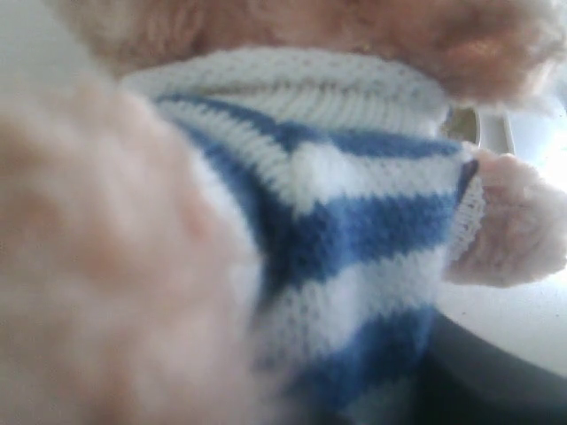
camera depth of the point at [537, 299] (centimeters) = 39.2
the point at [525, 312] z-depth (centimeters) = 37.6
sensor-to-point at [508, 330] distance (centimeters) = 35.6
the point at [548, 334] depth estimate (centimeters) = 37.9
